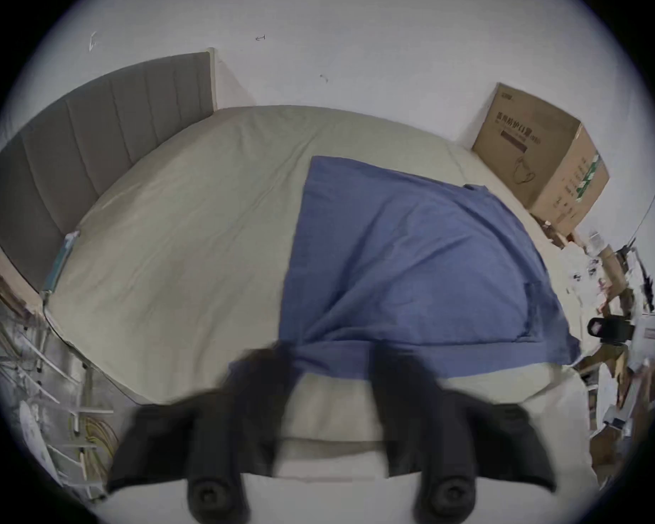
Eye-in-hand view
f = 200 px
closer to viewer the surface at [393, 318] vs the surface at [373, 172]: The surface at [393, 318]
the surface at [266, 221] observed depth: 29.1 centimeters
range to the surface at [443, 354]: 19.9 centimeters
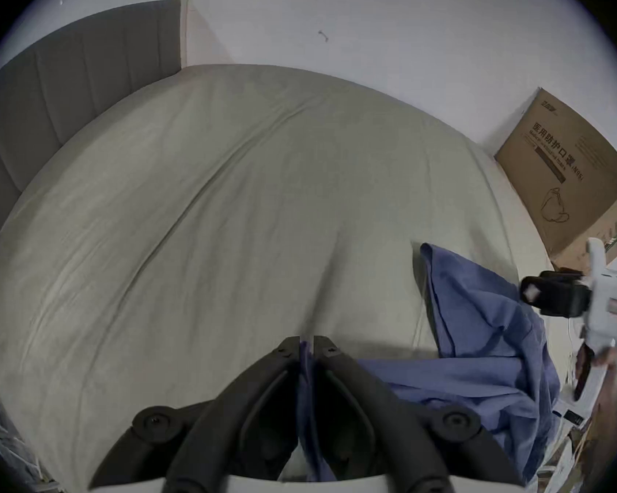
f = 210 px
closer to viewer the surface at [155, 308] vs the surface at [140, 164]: The surface at [155, 308]
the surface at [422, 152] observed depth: 37.4 centimeters
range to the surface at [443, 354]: 15.4 centimeters
